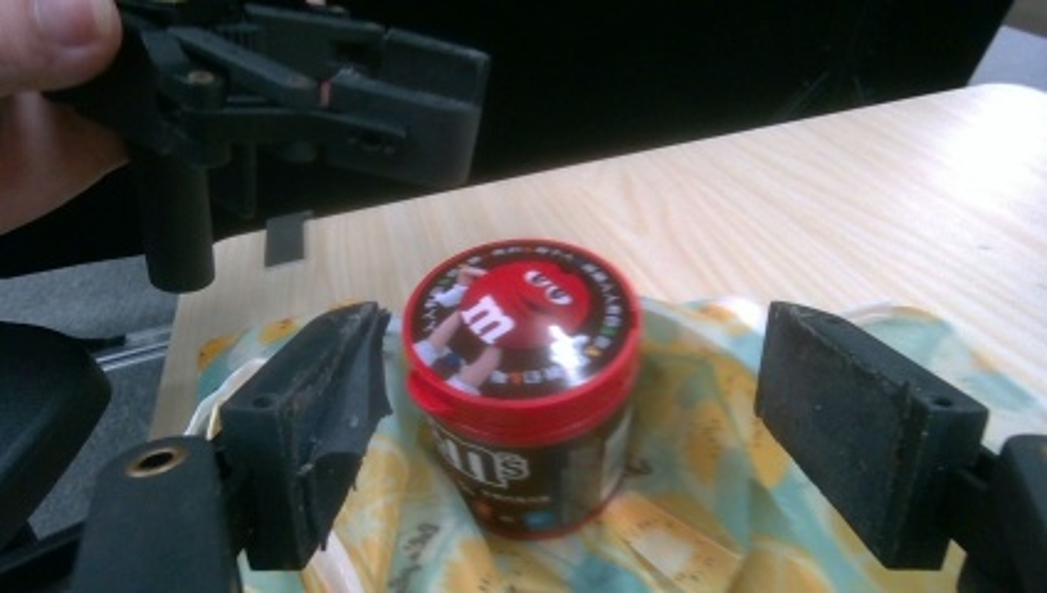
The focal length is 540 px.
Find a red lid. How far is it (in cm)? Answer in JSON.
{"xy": [522, 319], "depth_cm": 13.8}
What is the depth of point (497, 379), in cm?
12.8
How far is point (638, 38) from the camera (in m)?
1.022
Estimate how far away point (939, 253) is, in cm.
26.7
